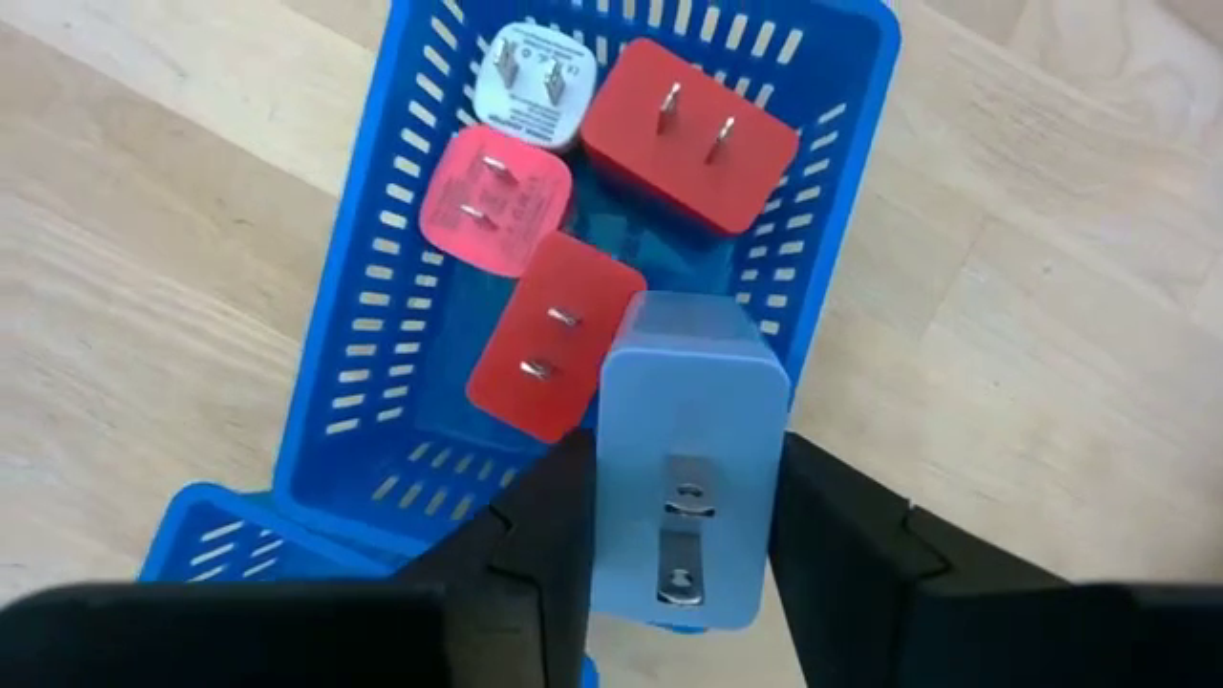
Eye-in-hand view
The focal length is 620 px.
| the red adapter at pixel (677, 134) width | 28 millimetres. |
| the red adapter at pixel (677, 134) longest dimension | 45 millimetres. |
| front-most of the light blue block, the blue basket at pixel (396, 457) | The light blue block. |
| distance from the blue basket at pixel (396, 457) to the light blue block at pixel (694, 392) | 118 millimetres. |
